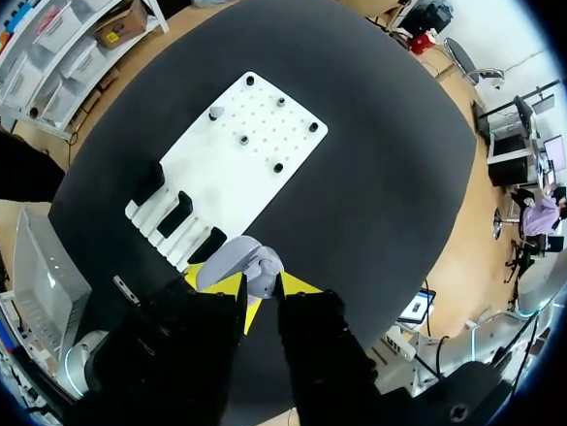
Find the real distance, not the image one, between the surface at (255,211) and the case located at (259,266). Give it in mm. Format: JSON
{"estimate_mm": 151}
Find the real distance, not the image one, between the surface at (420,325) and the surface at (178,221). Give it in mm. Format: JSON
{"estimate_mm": 1190}
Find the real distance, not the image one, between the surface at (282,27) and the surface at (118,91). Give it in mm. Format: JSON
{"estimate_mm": 1378}
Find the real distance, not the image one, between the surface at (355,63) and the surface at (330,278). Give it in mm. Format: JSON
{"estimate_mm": 385}
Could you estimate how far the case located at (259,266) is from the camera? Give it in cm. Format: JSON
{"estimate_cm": 12.5}
